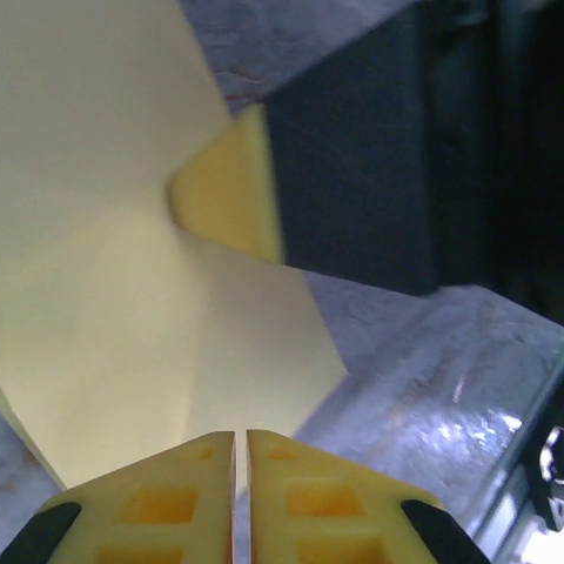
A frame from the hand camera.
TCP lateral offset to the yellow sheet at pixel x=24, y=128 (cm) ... left by 5.0
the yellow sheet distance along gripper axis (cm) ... 4.2
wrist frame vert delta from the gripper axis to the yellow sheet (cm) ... up by 5.8
